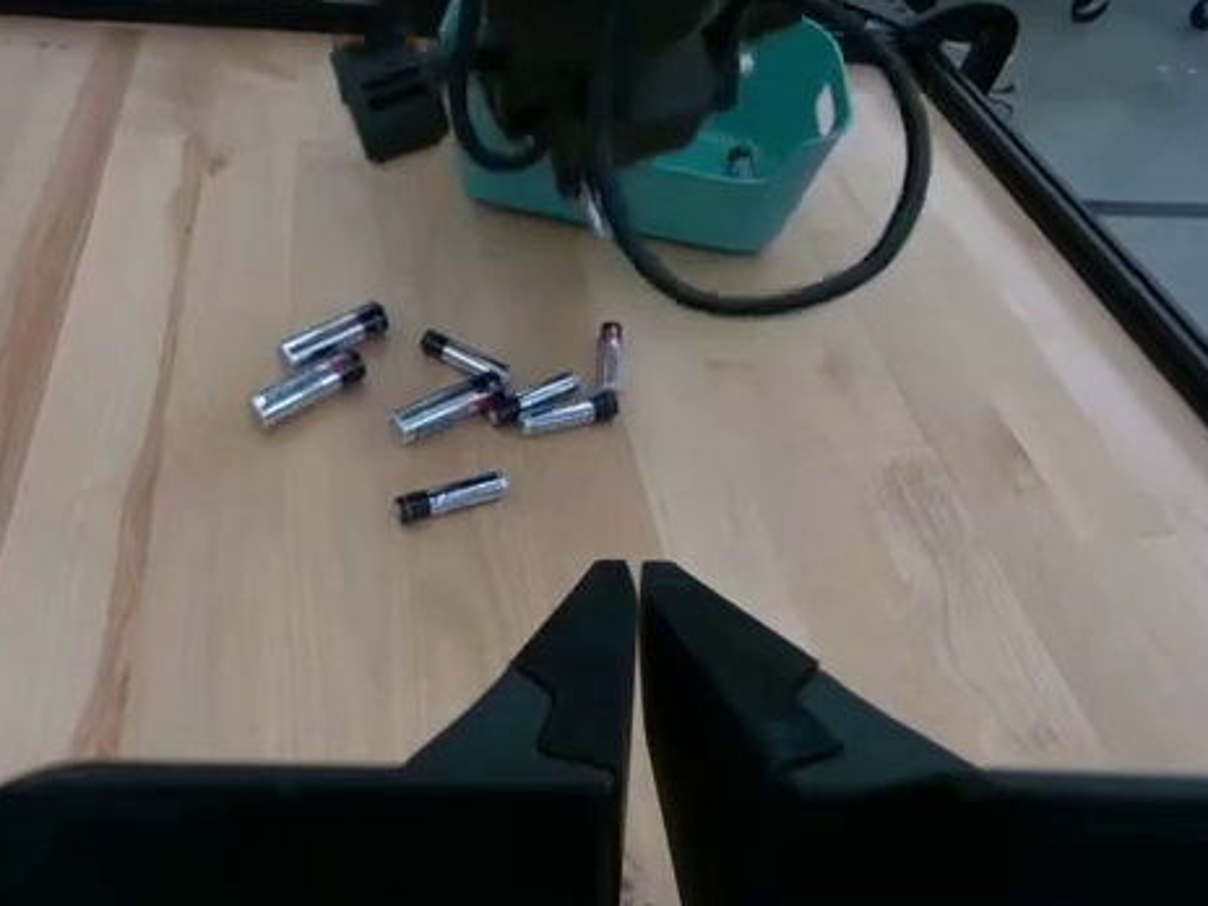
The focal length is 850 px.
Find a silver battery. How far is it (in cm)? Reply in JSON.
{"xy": [334, 373], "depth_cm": 35.0}
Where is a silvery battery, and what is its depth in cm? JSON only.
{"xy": [584, 412], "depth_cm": 35.8}
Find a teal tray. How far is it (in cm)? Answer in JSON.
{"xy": [712, 204], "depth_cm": 42.8}
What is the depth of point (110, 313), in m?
0.365
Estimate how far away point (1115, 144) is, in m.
2.650
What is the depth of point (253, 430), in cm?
33.6
